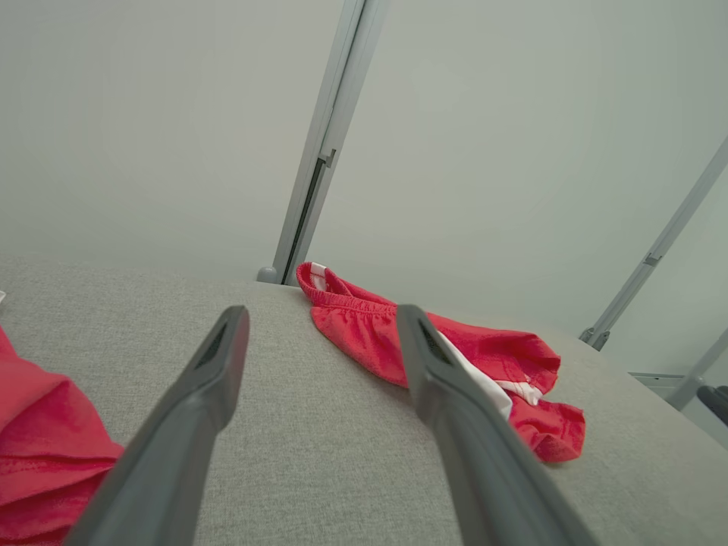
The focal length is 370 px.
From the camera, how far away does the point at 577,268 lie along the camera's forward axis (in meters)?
1.042

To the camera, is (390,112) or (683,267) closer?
(390,112)

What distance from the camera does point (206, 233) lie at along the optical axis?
68.2 centimetres

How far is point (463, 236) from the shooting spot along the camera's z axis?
34.80 inches

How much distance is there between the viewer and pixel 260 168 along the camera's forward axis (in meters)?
0.669

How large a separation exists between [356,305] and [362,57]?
0.494m

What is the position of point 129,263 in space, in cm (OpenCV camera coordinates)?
(-43.6, -1.8, 65.3)

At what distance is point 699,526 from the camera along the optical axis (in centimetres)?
30.9

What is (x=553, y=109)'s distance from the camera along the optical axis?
81.1 cm

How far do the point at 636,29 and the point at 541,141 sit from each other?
0.274 meters

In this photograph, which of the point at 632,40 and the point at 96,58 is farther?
the point at 632,40

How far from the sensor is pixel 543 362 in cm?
36.8

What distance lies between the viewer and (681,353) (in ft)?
4.531

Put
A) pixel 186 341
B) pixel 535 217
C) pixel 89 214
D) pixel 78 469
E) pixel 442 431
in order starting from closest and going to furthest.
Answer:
pixel 442 431, pixel 78 469, pixel 186 341, pixel 89 214, pixel 535 217

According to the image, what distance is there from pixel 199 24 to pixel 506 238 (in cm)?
76.0

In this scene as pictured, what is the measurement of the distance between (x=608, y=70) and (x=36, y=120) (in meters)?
1.053

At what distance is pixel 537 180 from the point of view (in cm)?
87.6

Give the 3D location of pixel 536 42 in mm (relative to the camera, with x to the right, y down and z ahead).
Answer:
(326, -436, 736)

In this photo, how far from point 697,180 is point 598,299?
0.385 m

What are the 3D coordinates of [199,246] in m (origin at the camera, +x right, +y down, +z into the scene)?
(-0.314, -0.050, 0.687)

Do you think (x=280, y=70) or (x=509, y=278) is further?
(x=509, y=278)

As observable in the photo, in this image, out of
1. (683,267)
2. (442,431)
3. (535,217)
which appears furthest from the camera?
(683,267)

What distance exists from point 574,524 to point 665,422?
0.548 metres
